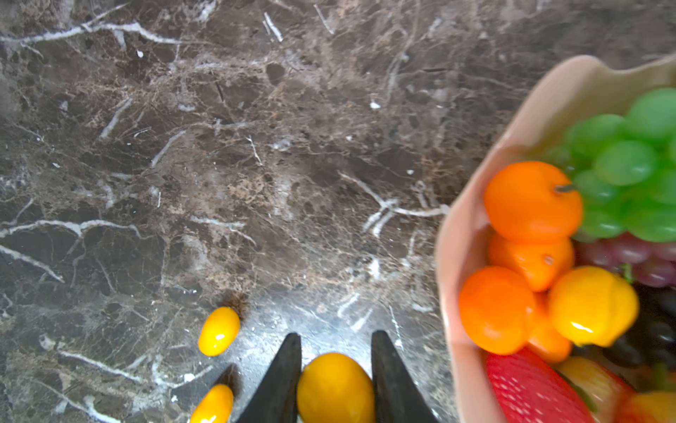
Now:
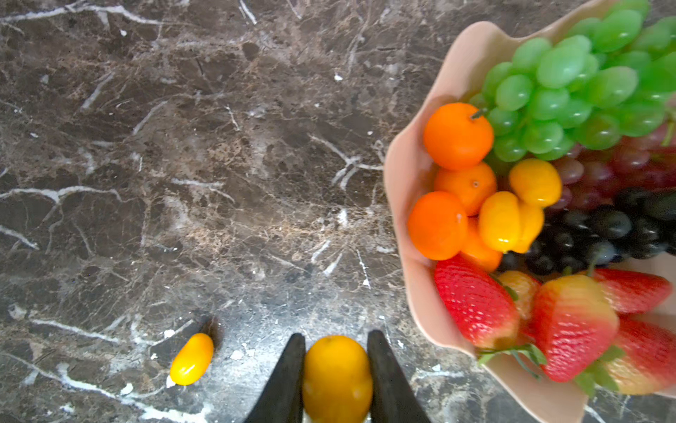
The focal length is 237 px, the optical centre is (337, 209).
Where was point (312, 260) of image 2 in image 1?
[338, 314]
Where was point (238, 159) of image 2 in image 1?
[261, 197]
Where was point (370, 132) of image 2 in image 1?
[410, 171]
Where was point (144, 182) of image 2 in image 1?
[162, 218]
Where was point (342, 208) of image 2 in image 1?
[374, 258]
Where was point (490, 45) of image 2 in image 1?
[586, 82]
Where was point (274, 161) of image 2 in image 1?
[300, 201]
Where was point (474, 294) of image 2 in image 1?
[542, 407]
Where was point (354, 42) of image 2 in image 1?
[396, 61]
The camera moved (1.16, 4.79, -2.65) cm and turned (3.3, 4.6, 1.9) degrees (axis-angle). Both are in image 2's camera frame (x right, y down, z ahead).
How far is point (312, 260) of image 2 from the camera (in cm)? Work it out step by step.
Same point in image 1: (338, 314)
Lens distortion: small
Without the rotation = (338, 314) rotated by (-3.3, -4.6, -1.9) degrees = (323, 331)
Parallax in y = 331 - 260 = 71 px
Pixels from centre = 331 - 209 = 122 px
Depth = (focal length * move down - pixels from centre * move ahead) / parallax = (237 * 4.79 - 122 * (-2.65)) / 71 = (1135.23 - (-323.3)) / 71 = 1458.53 / 71 = 20.5 cm
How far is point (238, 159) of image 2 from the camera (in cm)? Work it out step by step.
Same point in image 1: (261, 197)
Lens distortion: small
Without the rotation = (261, 197) rotated by (-3.3, -4.6, -1.9) degrees = (239, 213)
Parallax in y = 213 - 159 = 54 px
Pixels from centre = 213 - 209 = 4 px
Depth = (focal length * move down - pixels from centre * move ahead) / parallax = (237 * 4.79 - 4 * (-2.65)) / 54 = (1135.23 - (-10.6)) / 54 = 1145.83 / 54 = 21.2 cm
